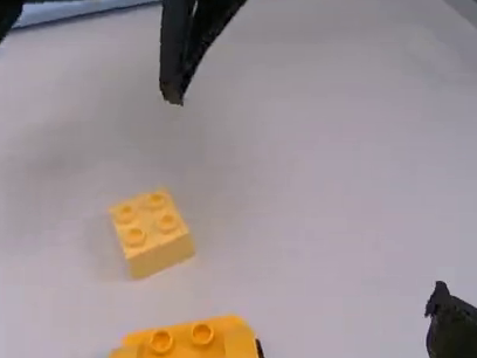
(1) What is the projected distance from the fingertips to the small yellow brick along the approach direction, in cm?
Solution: Something like 10.9cm.
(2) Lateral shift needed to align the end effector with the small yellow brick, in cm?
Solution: My estimate is 2.5cm left.
